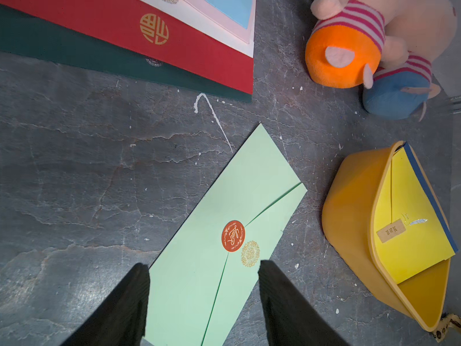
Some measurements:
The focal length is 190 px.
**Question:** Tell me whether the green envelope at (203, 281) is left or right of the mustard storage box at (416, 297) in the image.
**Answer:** left

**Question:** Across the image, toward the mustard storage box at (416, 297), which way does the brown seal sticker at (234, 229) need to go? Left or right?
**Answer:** right

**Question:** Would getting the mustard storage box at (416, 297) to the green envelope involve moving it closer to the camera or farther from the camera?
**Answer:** closer

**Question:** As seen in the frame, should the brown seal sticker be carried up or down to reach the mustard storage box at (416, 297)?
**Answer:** down

